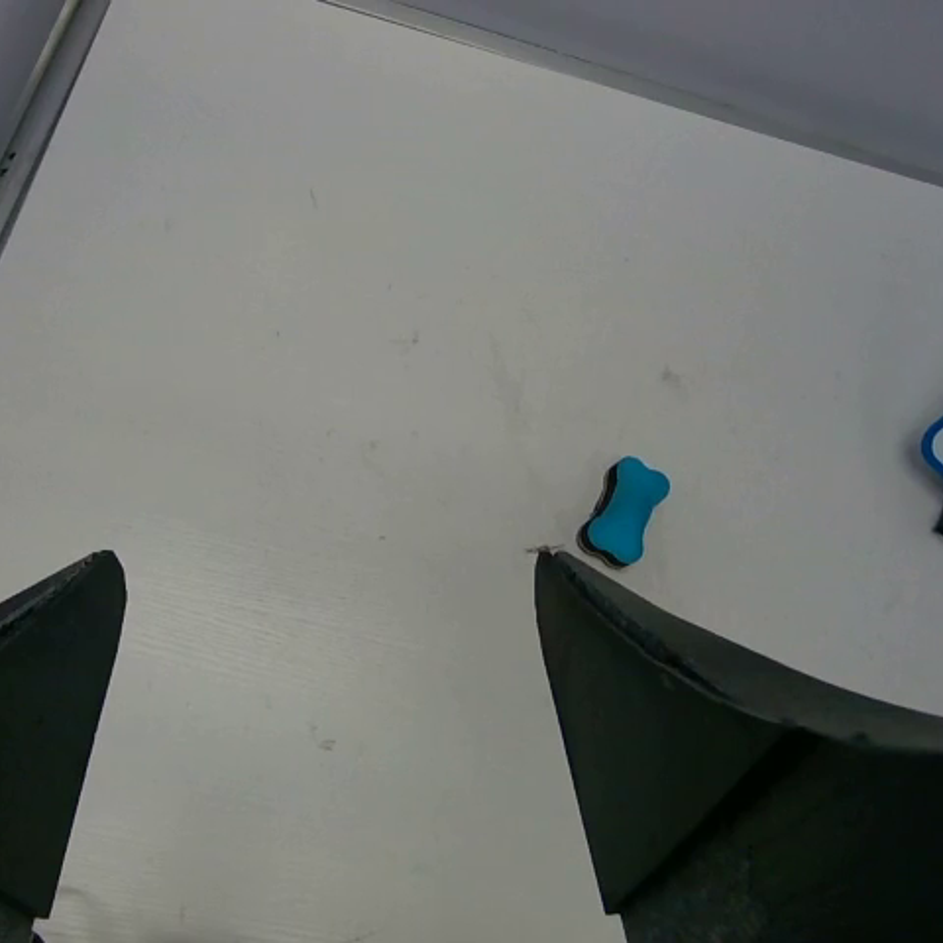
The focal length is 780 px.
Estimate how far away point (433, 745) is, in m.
0.46
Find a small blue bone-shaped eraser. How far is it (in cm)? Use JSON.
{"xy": [611, 535], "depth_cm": 49.7}
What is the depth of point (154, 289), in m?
0.53
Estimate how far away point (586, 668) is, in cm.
11.7
